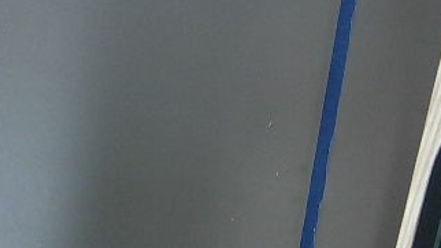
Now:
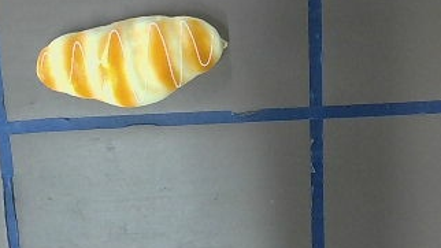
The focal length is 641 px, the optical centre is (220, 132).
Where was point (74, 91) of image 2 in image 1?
out of view
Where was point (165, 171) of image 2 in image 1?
out of view
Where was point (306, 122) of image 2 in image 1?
out of view
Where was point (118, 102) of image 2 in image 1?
out of view
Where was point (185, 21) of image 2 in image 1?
out of view
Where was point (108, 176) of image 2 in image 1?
out of view
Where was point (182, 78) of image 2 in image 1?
out of view
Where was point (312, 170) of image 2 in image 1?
out of view
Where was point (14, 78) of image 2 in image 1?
out of view
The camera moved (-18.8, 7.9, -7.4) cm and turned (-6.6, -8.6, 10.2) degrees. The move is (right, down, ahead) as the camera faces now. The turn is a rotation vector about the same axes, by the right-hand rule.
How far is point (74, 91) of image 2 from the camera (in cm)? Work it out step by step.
In image 1: out of view, so can't triangulate
Estimated depth: about 46.1 cm
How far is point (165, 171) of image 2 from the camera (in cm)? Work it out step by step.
In image 1: out of view, so can't triangulate
Estimated depth: about 49.9 cm
